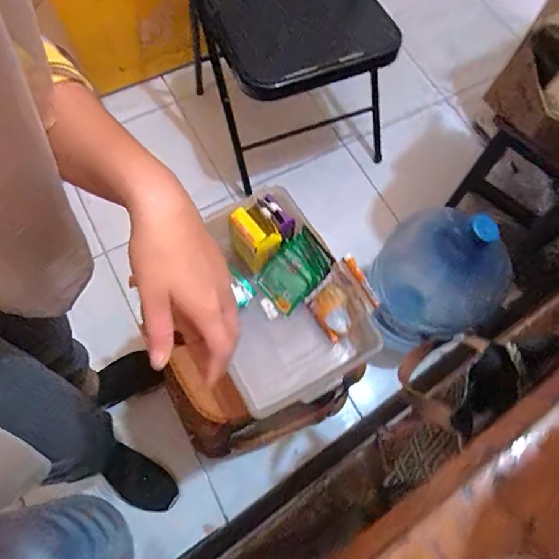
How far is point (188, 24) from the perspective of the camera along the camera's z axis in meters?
1.19

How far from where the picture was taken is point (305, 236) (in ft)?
2.01

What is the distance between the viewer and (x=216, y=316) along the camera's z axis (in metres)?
0.32

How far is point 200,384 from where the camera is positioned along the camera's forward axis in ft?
2.06

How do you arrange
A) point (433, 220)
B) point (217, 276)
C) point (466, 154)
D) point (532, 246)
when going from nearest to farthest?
1. point (217, 276)
2. point (433, 220)
3. point (532, 246)
4. point (466, 154)

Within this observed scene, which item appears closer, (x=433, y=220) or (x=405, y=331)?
(x=433, y=220)

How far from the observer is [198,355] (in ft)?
2.13

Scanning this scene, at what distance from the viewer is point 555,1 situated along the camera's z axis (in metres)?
0.63

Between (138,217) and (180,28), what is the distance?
1118 millimetres

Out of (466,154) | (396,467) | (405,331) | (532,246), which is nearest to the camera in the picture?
(396,467)

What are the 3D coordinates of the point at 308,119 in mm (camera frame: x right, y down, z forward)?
(97, -543, 1523)

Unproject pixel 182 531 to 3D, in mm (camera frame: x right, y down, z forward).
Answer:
(-219, 571, 1020)

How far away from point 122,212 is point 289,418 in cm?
62.3

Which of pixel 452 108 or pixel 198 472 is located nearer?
pixel 198 472

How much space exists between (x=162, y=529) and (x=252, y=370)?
601mm

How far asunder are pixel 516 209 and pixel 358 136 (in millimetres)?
530

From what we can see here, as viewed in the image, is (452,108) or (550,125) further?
(452,108)

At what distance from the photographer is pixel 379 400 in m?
1.13

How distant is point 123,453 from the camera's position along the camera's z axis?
106.3 cm

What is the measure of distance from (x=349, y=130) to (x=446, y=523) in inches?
52.61

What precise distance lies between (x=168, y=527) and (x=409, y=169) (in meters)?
1.40

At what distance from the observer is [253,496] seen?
3.509 feet

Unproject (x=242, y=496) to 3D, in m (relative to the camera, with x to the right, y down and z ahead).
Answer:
(-0.087, 0.515, 1.069)
